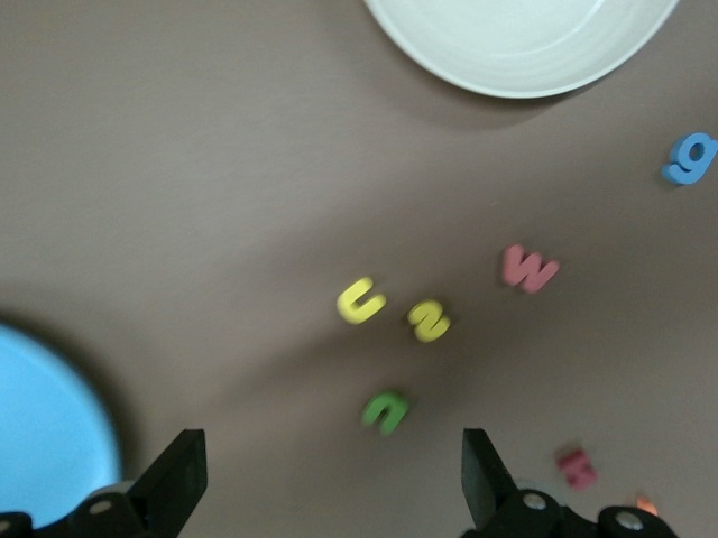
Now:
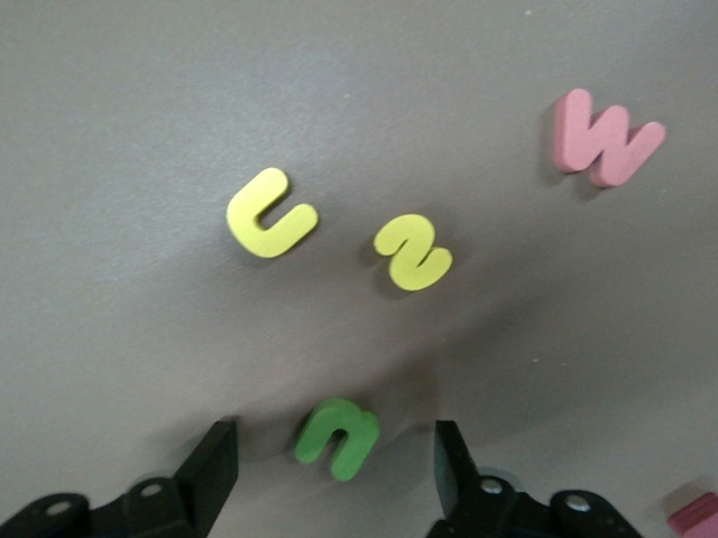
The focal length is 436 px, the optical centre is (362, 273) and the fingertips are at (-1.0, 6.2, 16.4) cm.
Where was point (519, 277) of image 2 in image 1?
[483, 333]
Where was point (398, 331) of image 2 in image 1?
[418, 360]
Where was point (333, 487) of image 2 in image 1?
[379, 438]
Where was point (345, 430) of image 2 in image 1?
[388, 408]
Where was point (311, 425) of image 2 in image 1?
[370, 407]
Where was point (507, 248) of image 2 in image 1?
[477, 319]
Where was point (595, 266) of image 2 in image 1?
[521, 330]
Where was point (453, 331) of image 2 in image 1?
[447, 360]
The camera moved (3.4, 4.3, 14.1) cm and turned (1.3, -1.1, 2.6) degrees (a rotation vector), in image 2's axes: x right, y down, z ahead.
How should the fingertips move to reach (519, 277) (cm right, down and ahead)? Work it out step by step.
In image 1: (483, 333)
Lens distortion: small
Corrected for the turn = (483, 333) rotated by (-1.3, 1.1, -2.6) degrees = (495, 338)
Shift in y = 338 - 277 = 61 px
Pixels from centre = 338 - 273 = 65 px
Depth = (focal length · move down - pixels from centre · move ahead) / shift = (436 · 4.3 - 65 · 14.1) / 61 = (1874.8 - 916.5) / 61 = 958.3 / 61 = 15.7 cm
Right of the camera = (x - centre x) · depth / focal length = (519 - 362) · 15.7 / 436 = 5.7 cm
Down from the camera = (y - centre y) · depth / focal length = (277 - 273) · 15.7 / 436 = 0.1 cm
Offset = (right, down, depth) - fingertips = (5.7, 0.1, 15.7) - (-1.0, 6.2, 16.4) = (6.7, -6.1, -0.7) cm
Is that point where the fingertips would close? no
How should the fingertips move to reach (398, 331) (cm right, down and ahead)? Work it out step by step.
In image 1: (418, 360)
Lens distortion: small
Corrected for the turn = (418, 360) rotated by (-1.3, 1.1, -2.6) degrees = (431, 368)
Shift in y = 368 - 331 = 37 px
Pixels from centre = 368 - 273 = 95 px
Depth = (focal length · move down - pixels from centre · move ahead) / shift = (436 · 4.3 - 95 · 14.1) / 37 = (1874.8 - 1339.5) / 37 = 535.3 / 37 = 14.5 cm
Right of the camera = (x - centre x) · depth / focal length = (398 - 362) · 14.5 / 436 = 1.2 cm
Down from the camera = (y - centre y) · depth / focal length = (331 - 273) · 14.5 / 436 = 1.9 cm
Offset = (right, down, depth) - fingertips = (1.2, 1.9, 14.5) - (-1.0, 6.2, 16.4) = (2.2, -4.3, -1.9) cm
Is that point where the fingertips would close? no
